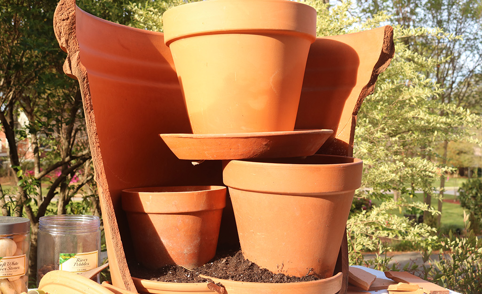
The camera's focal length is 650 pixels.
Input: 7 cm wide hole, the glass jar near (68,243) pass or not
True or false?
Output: false
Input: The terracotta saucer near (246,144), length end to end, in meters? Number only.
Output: 0.221
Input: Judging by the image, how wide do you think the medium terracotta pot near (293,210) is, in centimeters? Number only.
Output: 16.0
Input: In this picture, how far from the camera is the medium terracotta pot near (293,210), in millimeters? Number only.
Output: 875
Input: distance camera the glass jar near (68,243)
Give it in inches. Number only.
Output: 35.6
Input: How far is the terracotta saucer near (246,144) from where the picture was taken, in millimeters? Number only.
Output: 877
